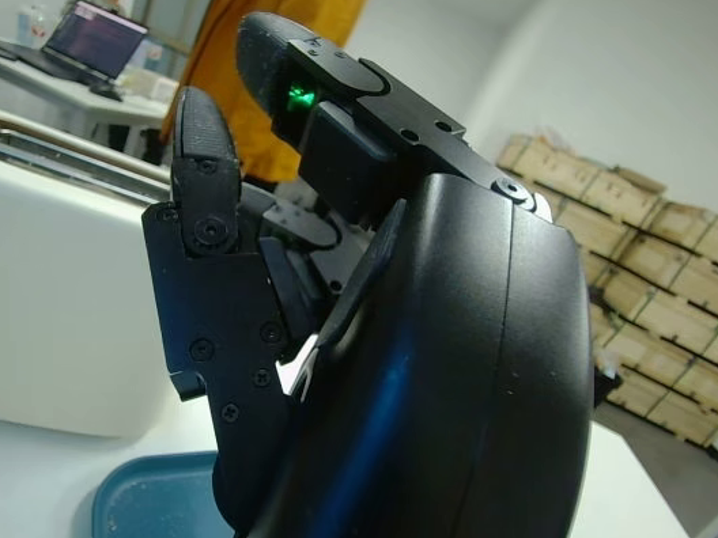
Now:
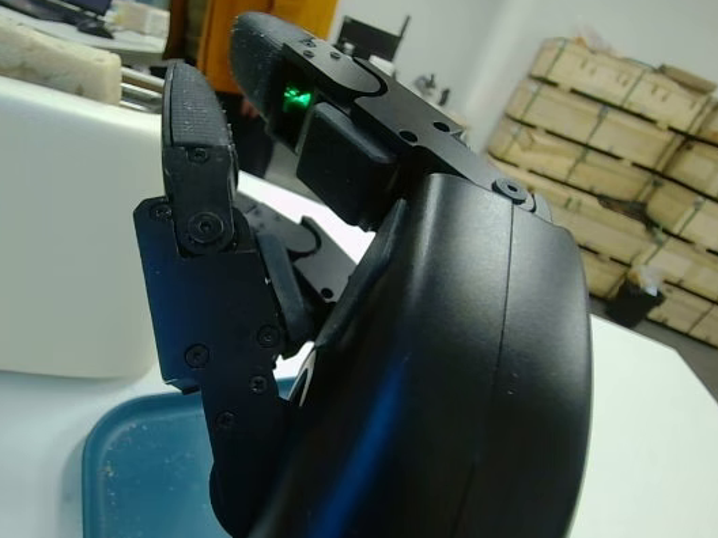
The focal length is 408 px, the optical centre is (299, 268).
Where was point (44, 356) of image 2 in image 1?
[62, 414]
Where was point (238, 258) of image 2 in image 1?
on the gripper
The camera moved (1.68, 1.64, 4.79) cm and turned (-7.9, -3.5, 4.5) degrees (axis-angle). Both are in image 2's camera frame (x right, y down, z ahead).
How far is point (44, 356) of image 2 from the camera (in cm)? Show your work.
Same point in image 1: (62, 414)
Lens distortion: small
Corrected for the turn = (62, 414) rotated by (7.9, 3.5, -4.5) degrees = (112, 365)
Shift in x = 112 - 44 = 68 px
Pixels from centre = 112 - 299 = -187 px
Depth = (focal length * move right - pixels from centre * move ahead) / shift = (408 * 1.68 - (-187) * 4.79) / 68 = (685.44 - (-895.73)) / 68 = 1581.17 / 68 = 23.3 cm
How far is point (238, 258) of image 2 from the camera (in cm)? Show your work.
Same point in image 1: it moves with the camera, so can't triangulate
Depth by eye ~ 7.9 cm
